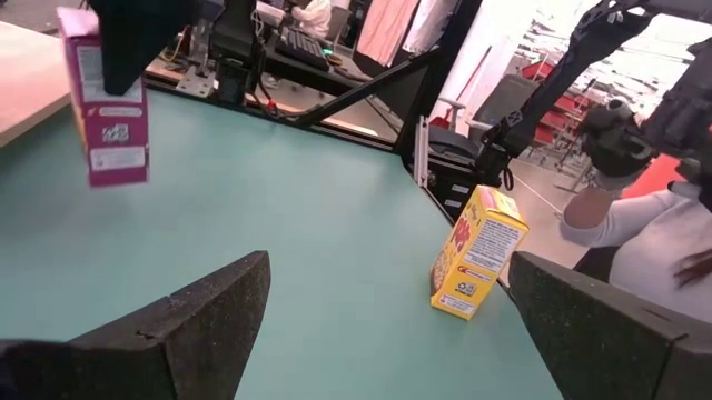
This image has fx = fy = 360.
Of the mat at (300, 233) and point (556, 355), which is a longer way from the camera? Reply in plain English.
Of the mat at (300, 233) and point (556, 355), the one sitting further away is the mat at (300, 233).
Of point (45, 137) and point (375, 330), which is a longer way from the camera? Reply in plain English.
Of point (45, 137) and point (375, 330), the one sitting further away is point (45, 137).
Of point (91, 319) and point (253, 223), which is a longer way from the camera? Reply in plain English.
Of point (91, 319) and point (253, 223), the one sitting further away is point (253, 223).
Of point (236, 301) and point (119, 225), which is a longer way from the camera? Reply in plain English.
Of point (236, 301) and point (119, 225), the one sitting further away is point (119, 225).
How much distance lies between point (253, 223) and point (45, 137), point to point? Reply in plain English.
The vector from point (253, 223) to point (45, 137) has a length of 0.240 meters.
